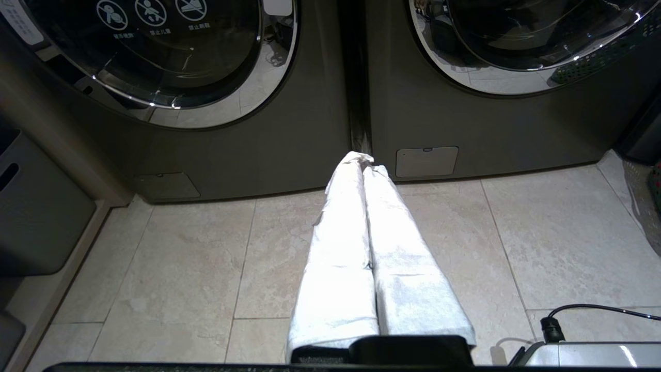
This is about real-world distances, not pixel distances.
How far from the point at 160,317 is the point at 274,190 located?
443 millimetres

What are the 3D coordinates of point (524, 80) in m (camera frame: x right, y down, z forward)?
(0.428, -0.233, 0.734)

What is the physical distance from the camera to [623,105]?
810 mm

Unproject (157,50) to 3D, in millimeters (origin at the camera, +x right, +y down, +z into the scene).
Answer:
(-349, -276, 684)

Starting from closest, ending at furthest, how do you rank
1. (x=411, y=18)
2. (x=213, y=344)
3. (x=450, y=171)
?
(x=411, y=18) < (x=213, y=344) < (x=450, y=171)

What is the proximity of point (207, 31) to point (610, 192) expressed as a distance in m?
1.071

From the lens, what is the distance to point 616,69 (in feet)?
2.402

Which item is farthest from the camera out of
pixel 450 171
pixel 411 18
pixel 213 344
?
pixel 450 171

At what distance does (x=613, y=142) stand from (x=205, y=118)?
1065mm

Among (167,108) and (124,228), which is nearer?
(167,108)

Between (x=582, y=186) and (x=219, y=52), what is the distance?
3.257 ft

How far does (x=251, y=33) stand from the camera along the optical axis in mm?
661

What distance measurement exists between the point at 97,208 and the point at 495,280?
1139mm

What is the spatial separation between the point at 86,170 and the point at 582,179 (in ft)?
4.562

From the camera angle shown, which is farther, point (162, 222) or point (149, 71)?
point (162, 222)

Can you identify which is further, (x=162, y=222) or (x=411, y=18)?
(x=162, y=222)

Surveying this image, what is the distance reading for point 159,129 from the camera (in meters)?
0.818

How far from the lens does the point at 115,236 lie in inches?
39.93

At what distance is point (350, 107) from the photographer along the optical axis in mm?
851

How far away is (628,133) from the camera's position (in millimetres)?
920

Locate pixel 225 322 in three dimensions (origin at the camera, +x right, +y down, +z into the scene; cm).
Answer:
(-25.0, 32.8, 81.3)

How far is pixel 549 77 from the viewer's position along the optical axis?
72.7 centimetres

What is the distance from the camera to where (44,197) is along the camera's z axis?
0.878m
